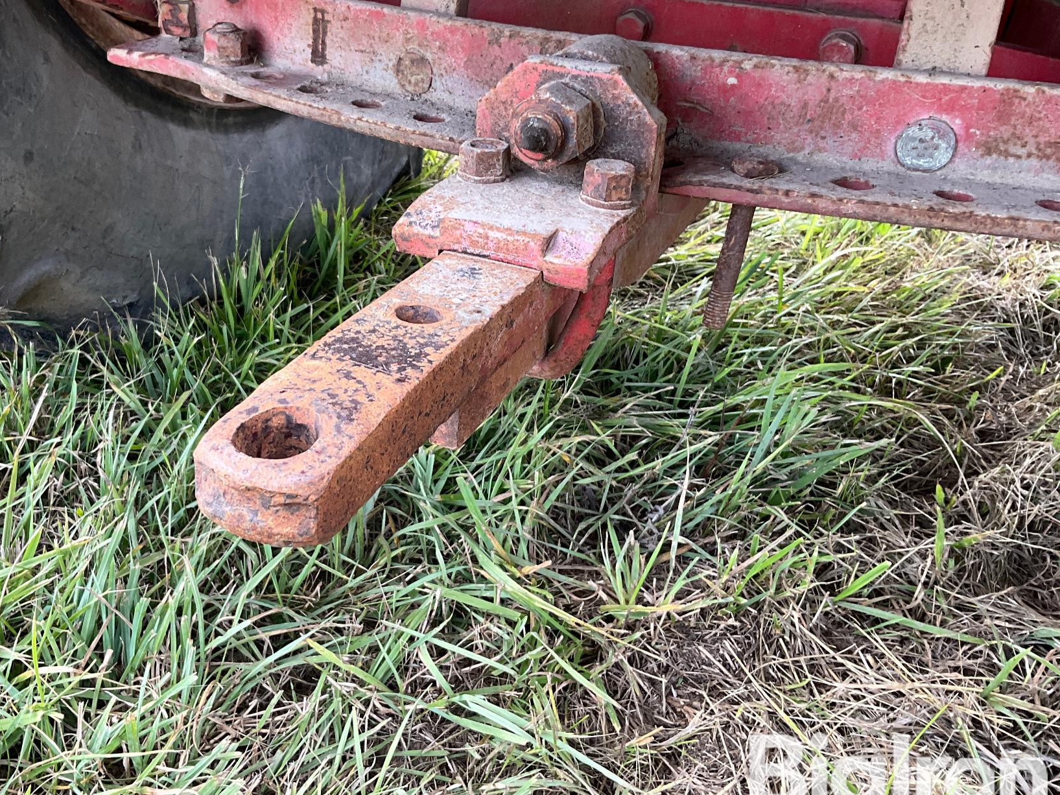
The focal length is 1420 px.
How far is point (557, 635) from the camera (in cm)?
96.7
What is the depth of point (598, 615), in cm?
96.9
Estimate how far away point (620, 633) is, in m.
0.960
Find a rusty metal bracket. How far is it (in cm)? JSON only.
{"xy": [457, 299], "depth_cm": 71.2}
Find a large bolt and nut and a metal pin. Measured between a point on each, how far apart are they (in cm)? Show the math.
Large bolt and nut: pixel (554, 126), depth ≈ 78.1 cm
Metal pin: pixel (728, 266), depth ≈ 92.9 cm
Gap across the image ≈ 14.5 cm
Depth gap = 92.9 − 78.1 = 14.8 cm
Total distance = √(gap across the image² + depth gap²) = √(14.5² + 14.8²) = 20.7 cm
